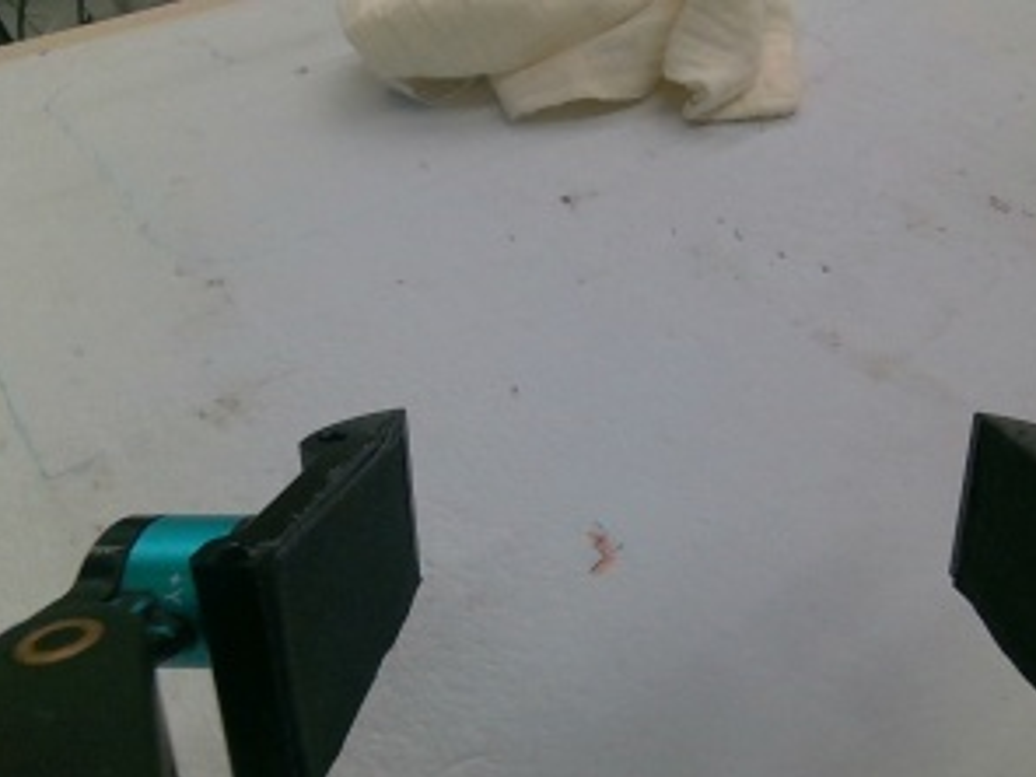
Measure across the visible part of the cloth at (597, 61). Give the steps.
Actual span ≈ 17.8 cm
Endpoints: (365, 61), (796, 61)
Apparent span = 796 − 365 = 431 px
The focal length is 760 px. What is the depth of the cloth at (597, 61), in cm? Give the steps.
Distance = focal length × actual span ÷ apparent span = 760 × 17.8 ÷ 431 = 31.4 cm
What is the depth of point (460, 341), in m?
0.21
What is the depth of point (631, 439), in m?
0.19
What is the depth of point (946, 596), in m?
0.16
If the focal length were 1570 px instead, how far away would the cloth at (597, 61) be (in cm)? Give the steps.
Distance = focal length × actual span ÷ apparent span = 1570 × 17.8 ÷ 431 = 64.8 cm
